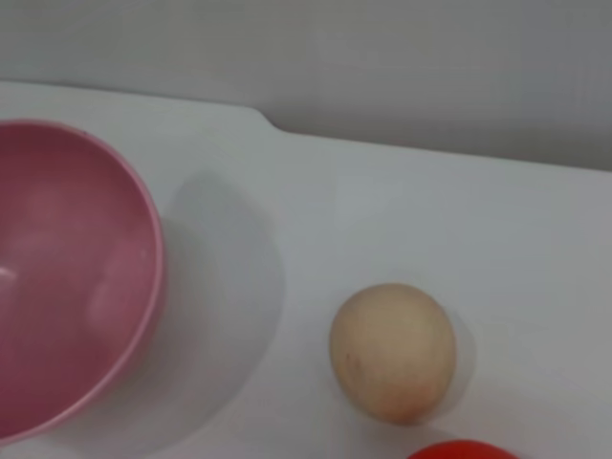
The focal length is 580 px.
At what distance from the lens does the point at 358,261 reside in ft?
1.05

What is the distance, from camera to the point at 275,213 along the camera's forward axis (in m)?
0.36

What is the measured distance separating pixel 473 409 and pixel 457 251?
89mm

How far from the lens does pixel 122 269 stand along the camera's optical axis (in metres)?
0.32

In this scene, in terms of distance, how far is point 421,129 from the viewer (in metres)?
0.40

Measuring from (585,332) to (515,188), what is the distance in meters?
0.10

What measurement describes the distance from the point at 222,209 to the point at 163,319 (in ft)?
0.28

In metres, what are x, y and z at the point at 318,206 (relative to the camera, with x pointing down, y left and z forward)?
(-0.015, -0.004, 0.359)

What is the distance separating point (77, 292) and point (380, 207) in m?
0.18

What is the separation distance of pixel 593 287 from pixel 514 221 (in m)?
0.06

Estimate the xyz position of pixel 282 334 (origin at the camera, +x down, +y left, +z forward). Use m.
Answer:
(0.054, 0.016, 0.300)

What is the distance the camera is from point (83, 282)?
0.32 m

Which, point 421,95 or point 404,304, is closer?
point 404,304

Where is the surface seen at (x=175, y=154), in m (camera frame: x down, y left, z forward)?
(-0.058, 0.104, 0.440)

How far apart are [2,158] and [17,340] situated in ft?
0.32

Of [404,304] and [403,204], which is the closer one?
[404,304]

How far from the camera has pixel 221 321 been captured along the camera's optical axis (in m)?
0.32

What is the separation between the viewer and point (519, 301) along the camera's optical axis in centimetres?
27.8

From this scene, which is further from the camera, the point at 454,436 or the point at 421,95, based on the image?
the point at 421,95

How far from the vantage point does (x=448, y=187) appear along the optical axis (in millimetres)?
342

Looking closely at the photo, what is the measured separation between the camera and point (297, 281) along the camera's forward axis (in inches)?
12.66
